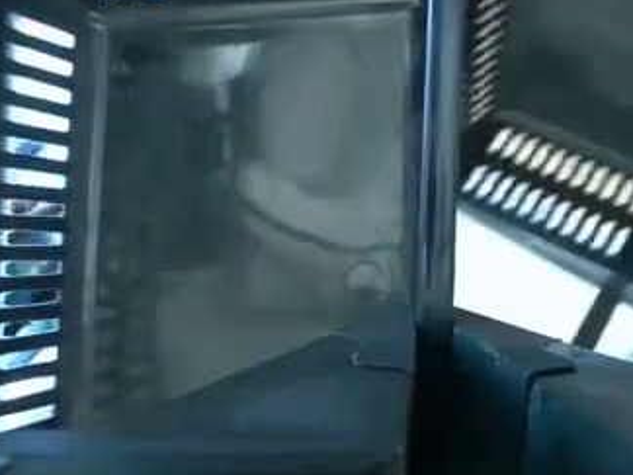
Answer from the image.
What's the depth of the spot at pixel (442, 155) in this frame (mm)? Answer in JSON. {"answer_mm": 89}
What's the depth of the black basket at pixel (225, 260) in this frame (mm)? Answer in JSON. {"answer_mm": 170}
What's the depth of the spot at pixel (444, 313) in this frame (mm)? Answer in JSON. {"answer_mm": 87}
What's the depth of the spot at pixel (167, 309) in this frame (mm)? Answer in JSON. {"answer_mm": 170}
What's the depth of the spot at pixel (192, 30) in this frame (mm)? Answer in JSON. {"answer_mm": 174}
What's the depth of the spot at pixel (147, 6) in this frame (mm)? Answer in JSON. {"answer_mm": 174}
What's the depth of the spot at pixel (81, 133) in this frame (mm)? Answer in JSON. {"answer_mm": 170}
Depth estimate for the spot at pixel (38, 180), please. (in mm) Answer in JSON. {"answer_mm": 159}
